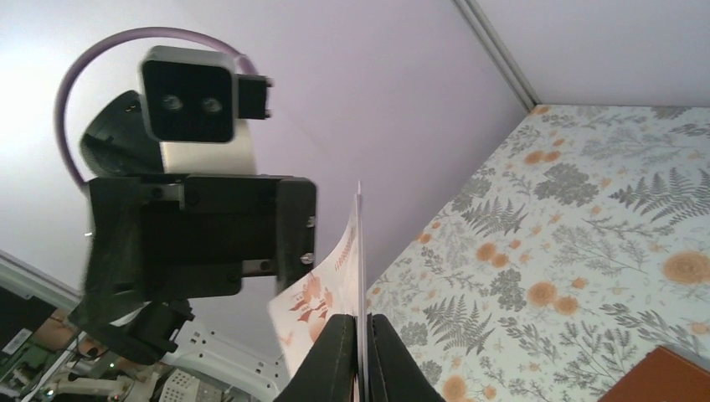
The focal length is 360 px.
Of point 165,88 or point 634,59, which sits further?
point 634,59

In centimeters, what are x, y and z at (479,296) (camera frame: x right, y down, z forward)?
(21.2, 16.0, 61.8)

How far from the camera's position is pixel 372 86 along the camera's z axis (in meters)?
0.78

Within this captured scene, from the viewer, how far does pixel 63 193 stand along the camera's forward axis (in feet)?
2.22

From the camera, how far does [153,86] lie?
16.1cm

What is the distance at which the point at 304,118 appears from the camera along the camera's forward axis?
0.76 meters

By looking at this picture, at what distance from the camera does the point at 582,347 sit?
454 millimetres

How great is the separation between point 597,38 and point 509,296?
46.7cm

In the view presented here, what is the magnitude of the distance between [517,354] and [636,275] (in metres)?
0.19

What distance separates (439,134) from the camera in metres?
0.86

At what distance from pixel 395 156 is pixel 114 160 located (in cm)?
66.4

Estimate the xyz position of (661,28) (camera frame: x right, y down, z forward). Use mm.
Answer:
(443, -256, 519)

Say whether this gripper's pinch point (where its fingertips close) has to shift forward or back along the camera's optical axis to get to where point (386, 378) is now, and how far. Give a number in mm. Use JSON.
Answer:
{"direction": "back", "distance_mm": 35}

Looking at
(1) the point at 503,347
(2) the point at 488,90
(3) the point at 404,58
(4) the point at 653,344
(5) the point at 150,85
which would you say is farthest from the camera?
(2) the point at 488,90

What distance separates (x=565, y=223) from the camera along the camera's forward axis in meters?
0.59

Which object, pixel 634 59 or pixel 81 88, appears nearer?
pixel 634 59

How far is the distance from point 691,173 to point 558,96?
0.37m

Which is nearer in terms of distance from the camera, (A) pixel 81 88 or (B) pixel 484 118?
(A) pixel 81 88

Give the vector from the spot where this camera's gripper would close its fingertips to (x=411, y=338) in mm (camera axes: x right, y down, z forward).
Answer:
(100, 215, 570)

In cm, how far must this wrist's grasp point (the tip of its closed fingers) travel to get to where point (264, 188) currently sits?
12.3

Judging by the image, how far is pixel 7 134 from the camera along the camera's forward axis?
62.8 centimetres

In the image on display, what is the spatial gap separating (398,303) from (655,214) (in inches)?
18.07

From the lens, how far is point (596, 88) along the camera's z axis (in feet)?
2.30

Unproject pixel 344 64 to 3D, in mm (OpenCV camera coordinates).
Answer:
(-25, -292, 753)

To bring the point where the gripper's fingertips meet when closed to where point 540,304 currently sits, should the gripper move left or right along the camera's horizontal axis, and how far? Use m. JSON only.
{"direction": "right", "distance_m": 0.271}

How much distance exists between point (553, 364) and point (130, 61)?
2.736 ft

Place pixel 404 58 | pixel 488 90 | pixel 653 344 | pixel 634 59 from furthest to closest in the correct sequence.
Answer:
pixel 488 90 > pixel 404 58 > pixel 634 59 > pixel 653 344
